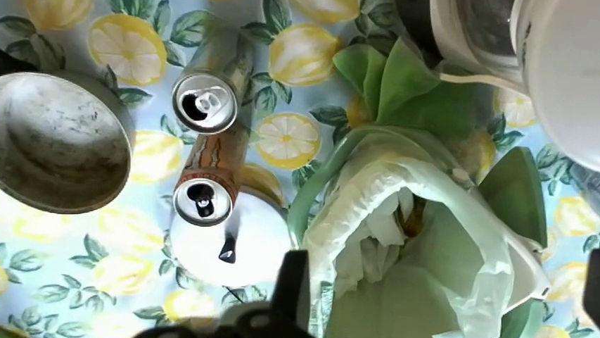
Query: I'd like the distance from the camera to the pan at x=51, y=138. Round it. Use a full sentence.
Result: The pan at x=51, y=138 appears at a camera distance of 0.63 m.
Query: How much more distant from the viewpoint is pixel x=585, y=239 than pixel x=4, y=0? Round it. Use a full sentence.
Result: From the camera, pixel x=585, y=239 is more distant than pixel x=4, y=0 by 0.14 m.
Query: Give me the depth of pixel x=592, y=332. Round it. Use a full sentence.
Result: Pixel x=592, y=332 is at a depth of 0.79 m.
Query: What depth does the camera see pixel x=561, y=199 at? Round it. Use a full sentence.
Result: The camera is separated from pixel x=561, y=199 by 0.67 m.
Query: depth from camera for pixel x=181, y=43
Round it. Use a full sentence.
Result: Pixel x=181, y=43 appears at a camera distance of 0.58 m.
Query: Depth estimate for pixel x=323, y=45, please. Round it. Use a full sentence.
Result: The camera sees pixel x=323, y=45 at a depth of 0.58 m.
